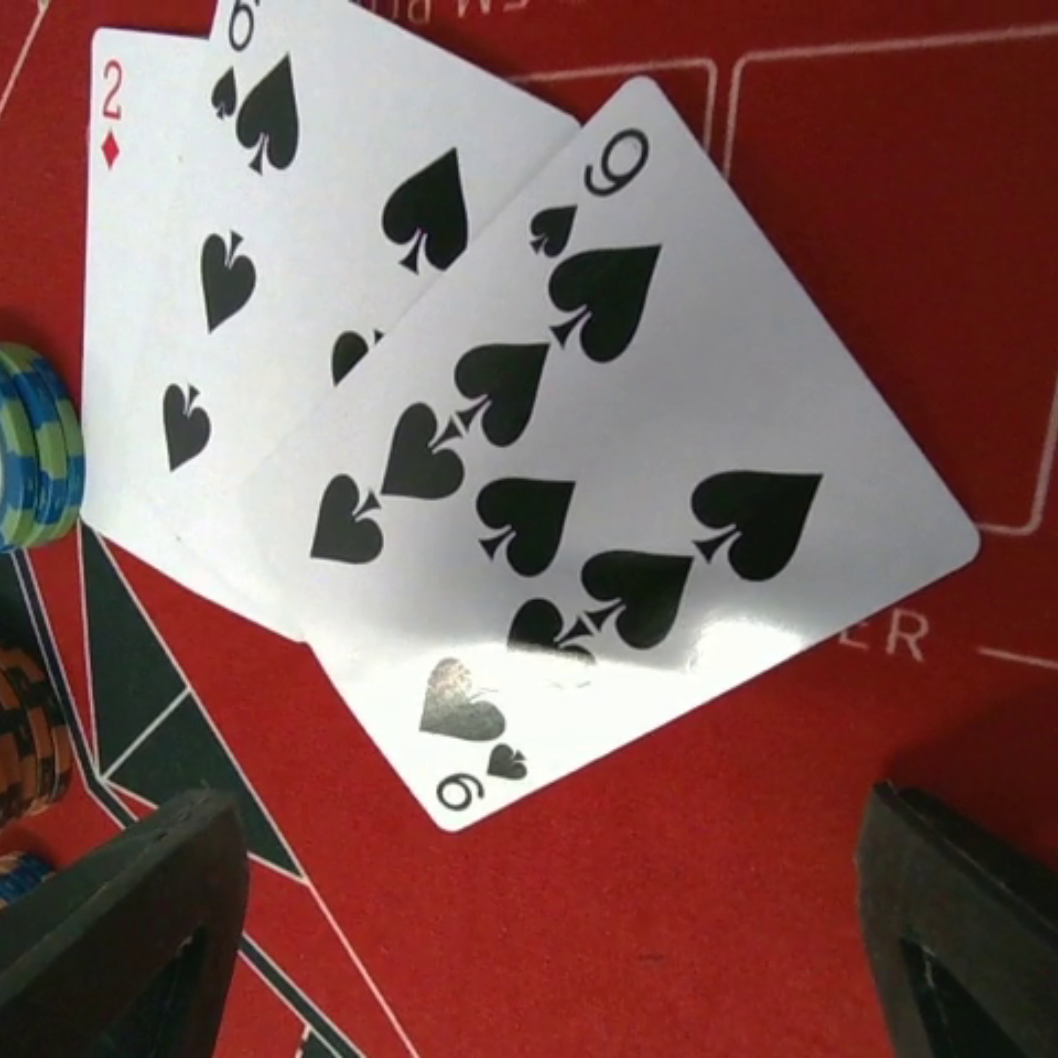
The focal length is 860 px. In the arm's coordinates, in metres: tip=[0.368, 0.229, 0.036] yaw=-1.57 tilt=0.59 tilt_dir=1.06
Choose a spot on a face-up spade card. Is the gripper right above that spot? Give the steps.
Face-up spade card: pixel (613, 479)
Spot straight below the gripper: (625, 774)
Gap right in the image ≈ 0.000 m
Gap up in the image ≈ 0.039 m
Image right, in the arm's axes = (cos(yaw), sin(yaw)) = (cos(-1.57), sin(-1.57)) = (0.001, -1.000)
Image up, in the arm's axes = (-sin(yaw), cos(yaw)) = (1.000, 0.001)
Move = gap right × image right + gap up × image up = 0.000 × (0.001, -1.000) + 0.039 × (1.000, 0.001) = (0.039, 0.000) m
Goal = tip + move = (0.368, 0.229) + (0.039, 0.000) = (0.407, 0.229) m
Distance to move = √(0.039² + 0.000²) = 0.039 m
Lined up (within 0.02 m)? 0.039 ≥ 0.02, so no
